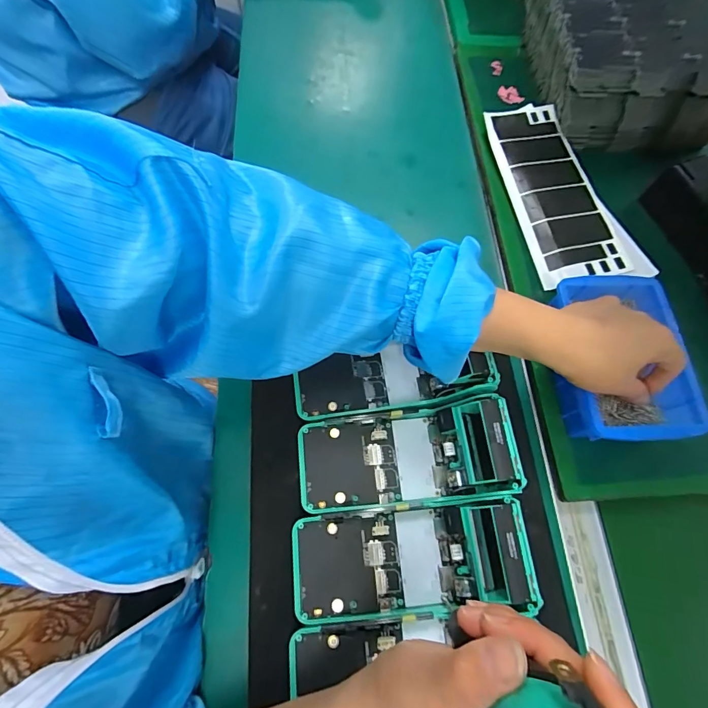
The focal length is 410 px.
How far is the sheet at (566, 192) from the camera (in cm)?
46.9
